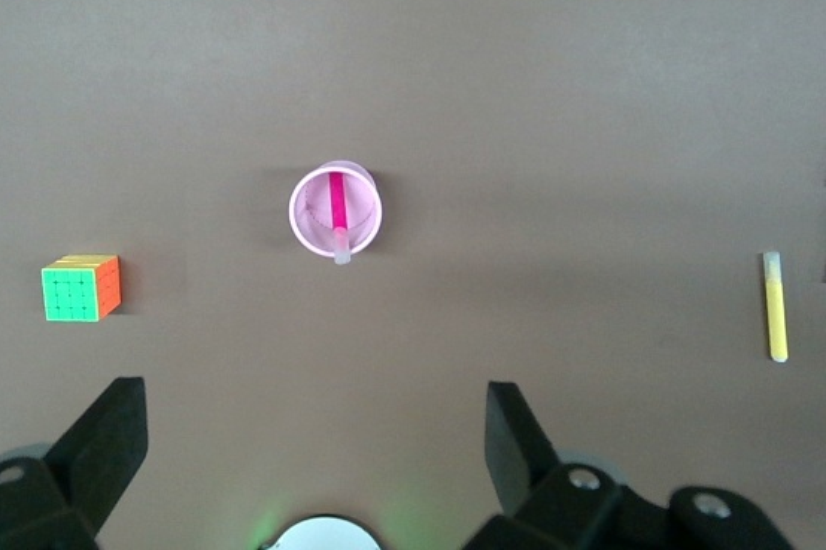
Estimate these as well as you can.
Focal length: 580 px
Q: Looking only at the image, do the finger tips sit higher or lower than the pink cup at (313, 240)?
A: Lower.
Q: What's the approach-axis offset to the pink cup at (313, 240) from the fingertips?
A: 424 mm.
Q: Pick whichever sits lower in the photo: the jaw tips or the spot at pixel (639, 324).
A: The jaw tips.
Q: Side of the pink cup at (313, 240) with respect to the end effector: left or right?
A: Left.
